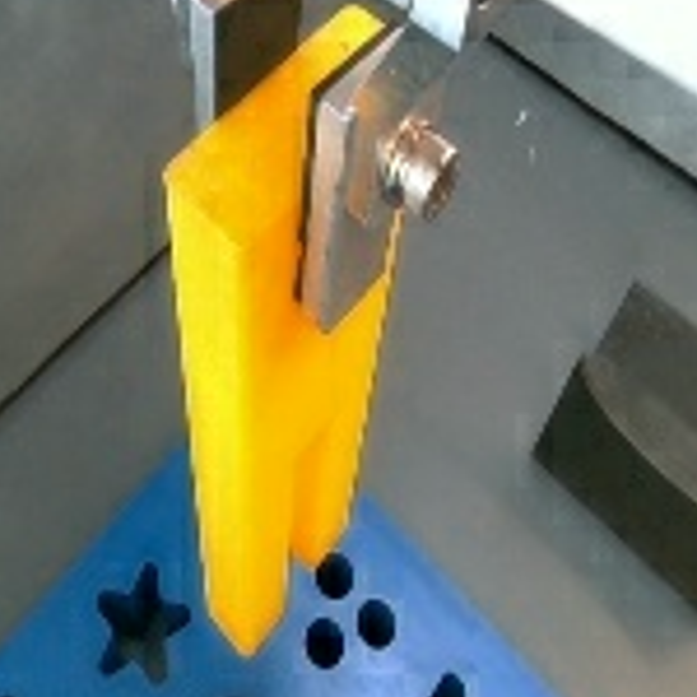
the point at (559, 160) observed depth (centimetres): 58.6
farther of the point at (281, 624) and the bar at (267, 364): point at (281, 624)
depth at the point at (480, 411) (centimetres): 47.4
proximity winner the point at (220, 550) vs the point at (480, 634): point at (220, 550)
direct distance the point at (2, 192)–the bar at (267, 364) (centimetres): 34.0
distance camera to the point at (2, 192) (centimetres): 42.0
